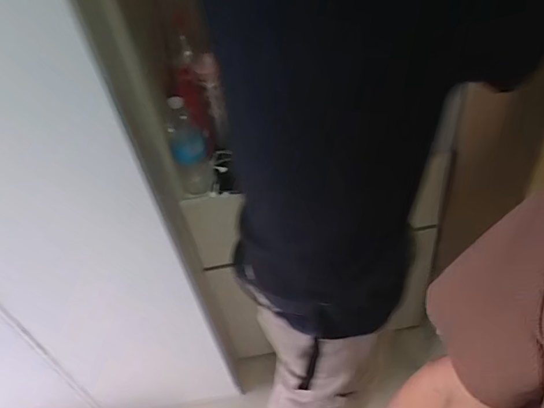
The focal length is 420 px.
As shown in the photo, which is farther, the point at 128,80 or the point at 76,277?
the point at 76,277

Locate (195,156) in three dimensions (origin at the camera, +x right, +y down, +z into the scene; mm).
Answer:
(-183, -114, 1001)

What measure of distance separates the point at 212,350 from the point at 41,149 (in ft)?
2.185

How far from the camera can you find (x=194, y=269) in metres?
1.163

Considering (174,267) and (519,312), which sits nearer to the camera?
(519,312)

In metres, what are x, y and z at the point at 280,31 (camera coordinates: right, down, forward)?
(0.006, -0.128, 0.309)

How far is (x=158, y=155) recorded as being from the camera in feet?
3.096

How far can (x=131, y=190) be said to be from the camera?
803 millimetres

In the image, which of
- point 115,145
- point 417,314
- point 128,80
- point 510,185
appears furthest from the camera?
point 417,314

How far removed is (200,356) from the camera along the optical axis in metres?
1.144

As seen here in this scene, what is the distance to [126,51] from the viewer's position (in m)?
0.765

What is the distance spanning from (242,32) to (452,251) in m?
1.093

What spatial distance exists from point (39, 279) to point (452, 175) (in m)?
0.973

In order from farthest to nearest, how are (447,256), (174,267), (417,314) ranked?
(417,314)
(447,256)
(174,267)

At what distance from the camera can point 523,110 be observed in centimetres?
77.5

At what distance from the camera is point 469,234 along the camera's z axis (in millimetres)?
1195

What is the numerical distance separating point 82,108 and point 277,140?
0.384 m

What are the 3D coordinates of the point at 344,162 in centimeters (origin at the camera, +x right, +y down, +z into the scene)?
(9.1, -5.2, 52.1)

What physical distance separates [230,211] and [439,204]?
1.748 ft

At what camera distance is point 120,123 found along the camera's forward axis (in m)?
0.698

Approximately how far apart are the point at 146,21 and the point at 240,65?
69.7cm

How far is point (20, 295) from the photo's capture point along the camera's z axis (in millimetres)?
961

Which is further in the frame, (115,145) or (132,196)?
(132,196)
